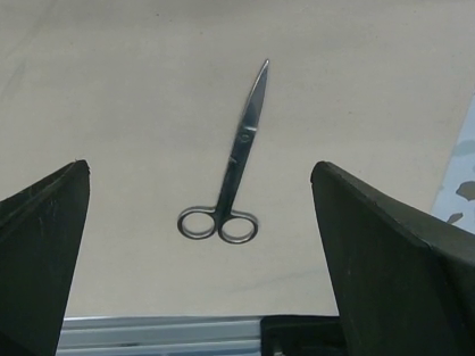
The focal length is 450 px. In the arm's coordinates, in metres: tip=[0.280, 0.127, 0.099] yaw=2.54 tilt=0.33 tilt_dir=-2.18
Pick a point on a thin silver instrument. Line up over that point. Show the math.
Thin silver instrument: at (222, 214)
Going straight down, the gripper lands at: (201, 63)
Offset right in the picture ≈ 0.013 m
Offset up in the picture ≈ -0.107 m
Picture right, in the arm's axes = (cos(yaw), sin(yaw)) = (cos(2.54), sin(2.54)) = (-0.824, 0.566)
Picture up, in the arm's axes = (-sin(yaw), cos(yaw)) = (-0.566, -0.824)
Move = offset right × picture right + offset up × picture up = 0.013 × (-0.824, 0.566) + (-0.107) × (-0.566, -0.824) = (0.050, 0.096) m
New position = tip + move = (0.280, 0.127) + (0.050, 0.096) = (0.330, 0.223) m
Length of the move = √(0.050² + 0.096²) = 0.108 m
Lined up before moving (within 0.02 m)? 0.108 ≥ 0.02, so no
